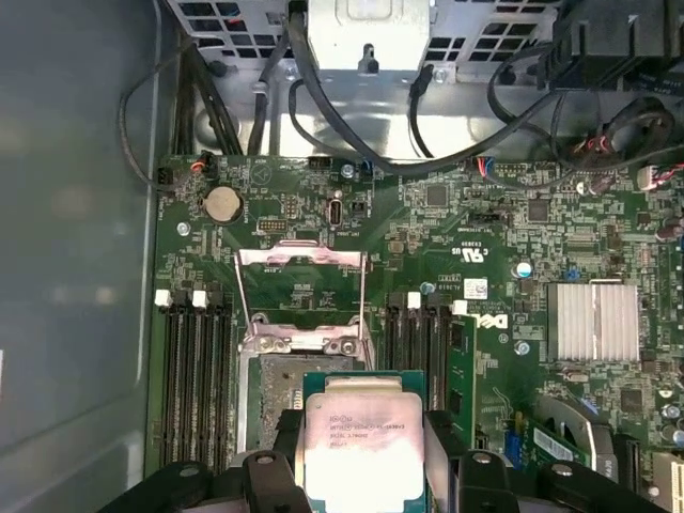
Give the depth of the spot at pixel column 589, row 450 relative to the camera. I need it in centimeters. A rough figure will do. 17 centimeters
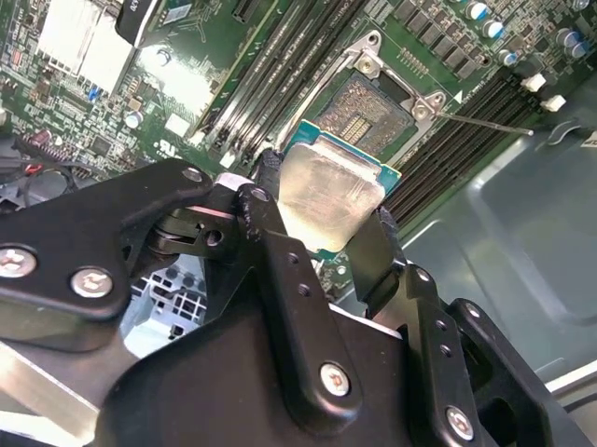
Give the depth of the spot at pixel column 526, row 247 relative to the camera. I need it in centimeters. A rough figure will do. 20 centimeters
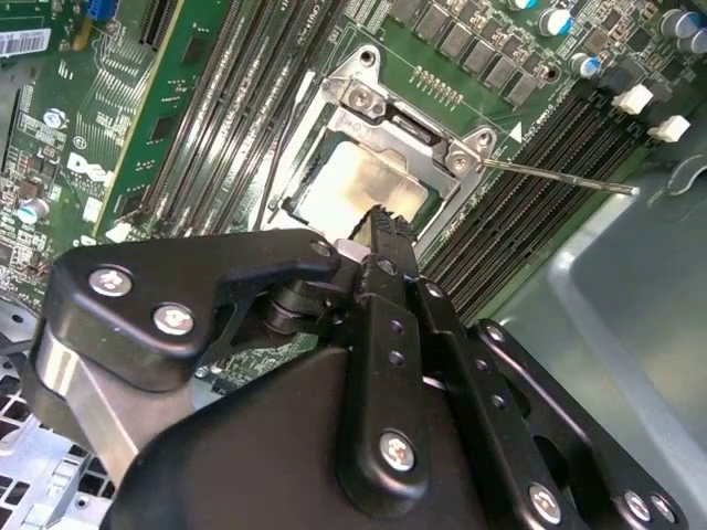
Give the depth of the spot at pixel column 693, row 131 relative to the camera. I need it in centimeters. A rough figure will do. 17 centimeters
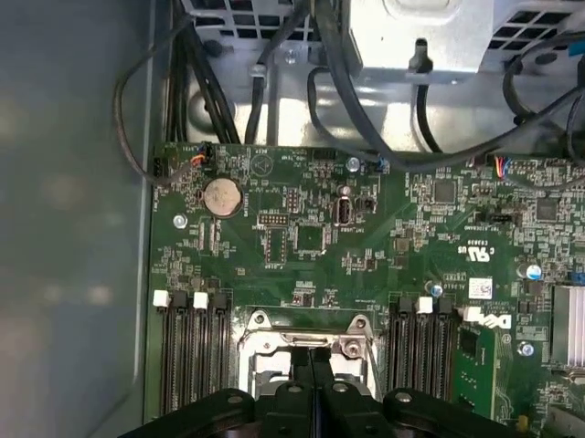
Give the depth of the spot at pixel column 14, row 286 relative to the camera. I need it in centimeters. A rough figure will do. 10 centimeters
